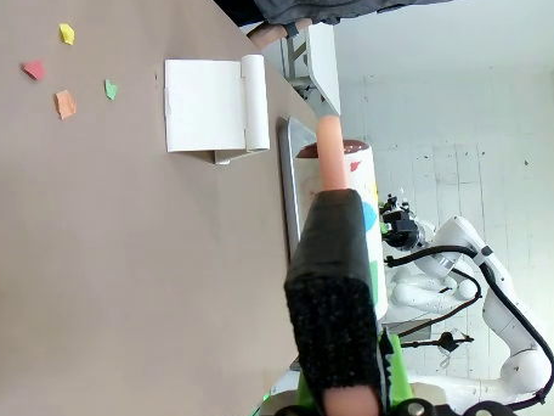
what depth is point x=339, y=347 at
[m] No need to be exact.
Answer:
It's roughly 0.09m from the lens.
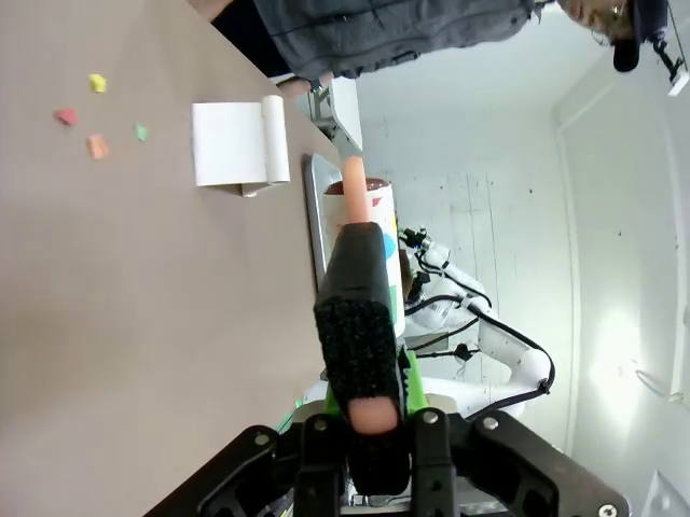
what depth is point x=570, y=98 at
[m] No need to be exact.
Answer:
It's roughly 3.24m from the lens.
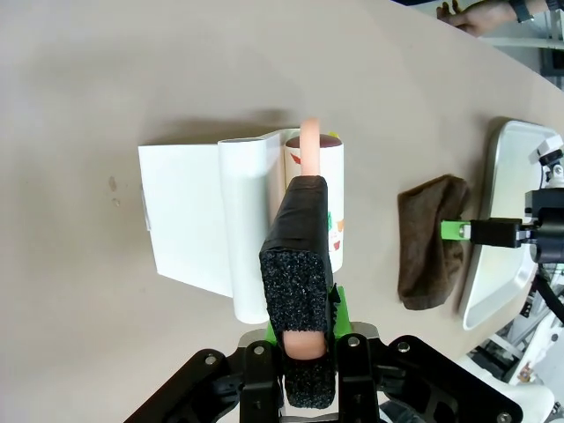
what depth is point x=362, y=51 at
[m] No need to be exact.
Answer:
It's roughly 0.26m from the lens.
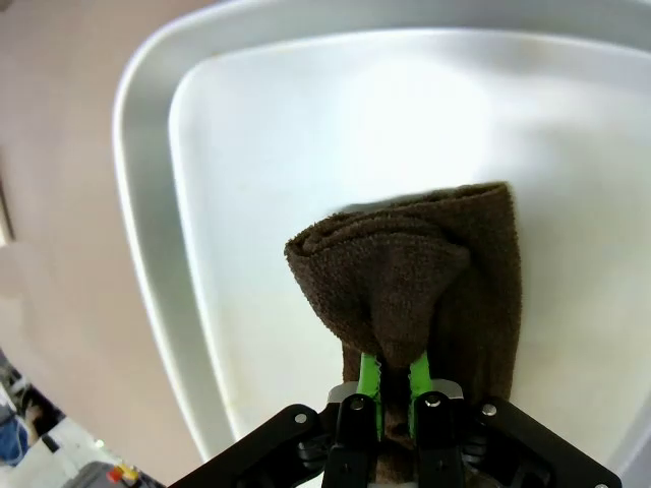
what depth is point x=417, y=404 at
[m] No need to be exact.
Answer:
It's roughly 0.10m from the lens.
